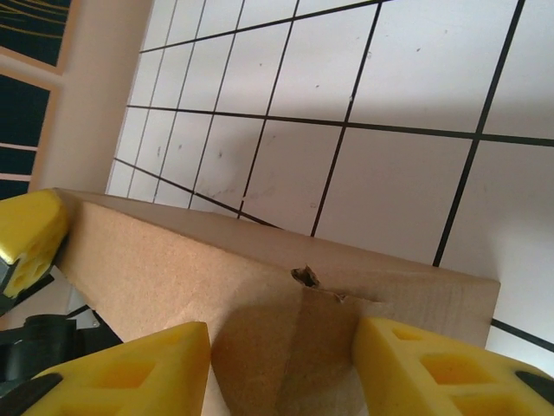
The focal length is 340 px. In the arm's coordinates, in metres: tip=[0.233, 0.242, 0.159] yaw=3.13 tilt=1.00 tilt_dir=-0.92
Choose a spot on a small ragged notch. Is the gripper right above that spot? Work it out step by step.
Small ragged notch: pixel (305, 277)
Where the gripper would land: (284, 337)
Offset right in the image: about 0.015 m
Offset up in the image: about 0.015 m
Image right, in the arm's axes = (cos(yaw), sin(yaw)) = (cos(3.13), sin(3.13)) = (-1.000, 0.012)
Image up, in the arm's axes = (-sin(yaw), cos(yaw)) = (-0.012, -1.000)
Move = offset right * image right + offset up * image up = 0.015 * (-1.000, 0.012) + 0.015 * (-0.012, -1.000) = (-0.015, -0.015) m
Goal = tip + move = (0.233, 0.242) + (-0.015, -0.015) = (0.218, 0.227) m
Length of the move = sqrt((-0.015)^2 + (-0.015)^2) = 0.021 m
Lined up (within 0.02 m)? 0.021 >= 0.02, so no
